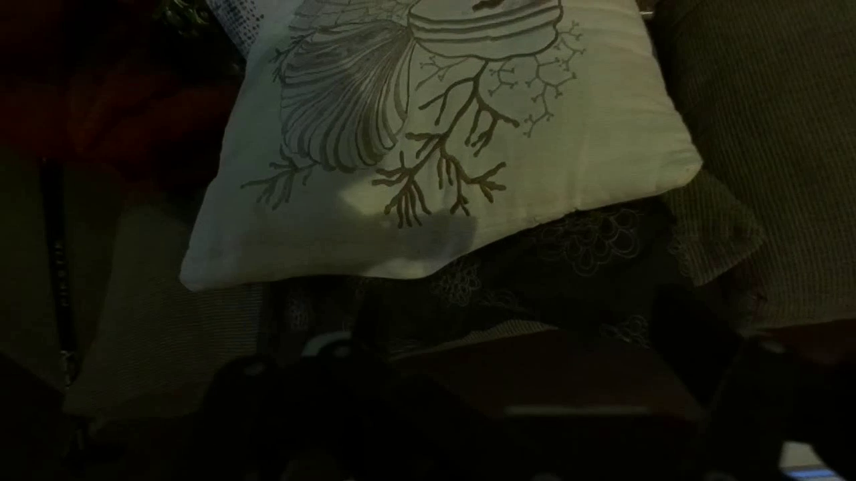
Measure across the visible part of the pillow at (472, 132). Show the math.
Real size ≈ 36.3 cm
Opposite edges: (223, 146), (681, 122)
Size in pixels = √((681 − 223)² + (146 − 122)²) = 459 px
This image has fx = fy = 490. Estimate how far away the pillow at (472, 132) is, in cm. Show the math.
Distance = focal length × real size ÷ size in pixels = 490 × 36.3 ÷ 459 = 38.8 cm
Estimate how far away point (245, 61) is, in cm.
89.1
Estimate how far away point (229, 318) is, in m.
0.772
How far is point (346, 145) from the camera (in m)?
0.381
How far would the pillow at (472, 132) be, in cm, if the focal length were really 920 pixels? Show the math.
Distance = focal length × real size ÷ size in pixels = 920 × 36.3 ÷ 459 = 72.8 cm
